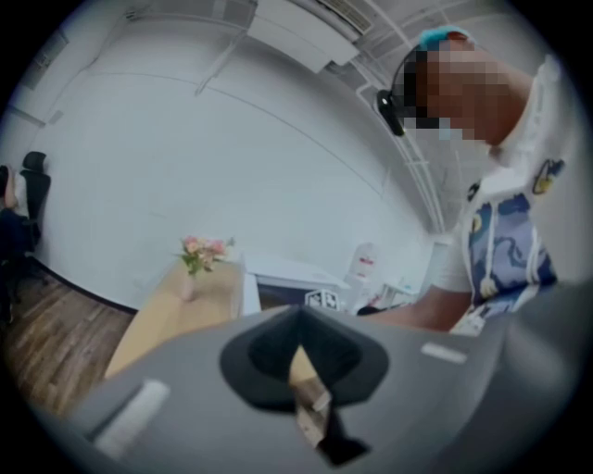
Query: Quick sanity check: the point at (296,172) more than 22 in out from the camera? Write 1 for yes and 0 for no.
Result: 1
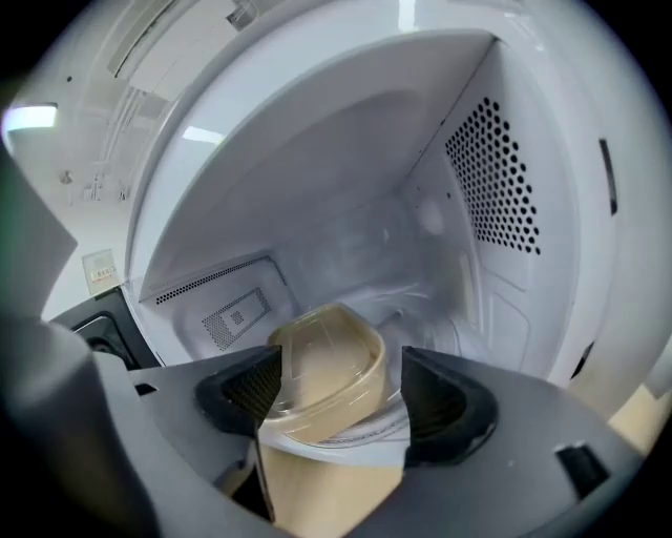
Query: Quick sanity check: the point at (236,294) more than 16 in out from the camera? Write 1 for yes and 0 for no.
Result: 0
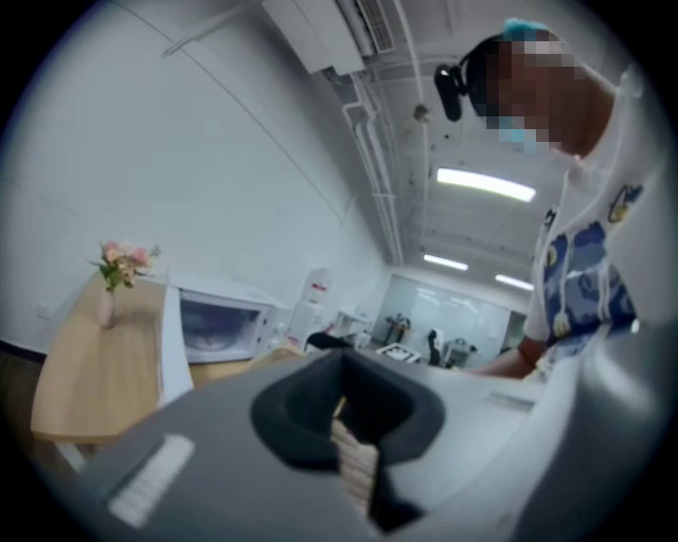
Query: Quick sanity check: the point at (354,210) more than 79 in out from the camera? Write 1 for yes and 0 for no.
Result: 1
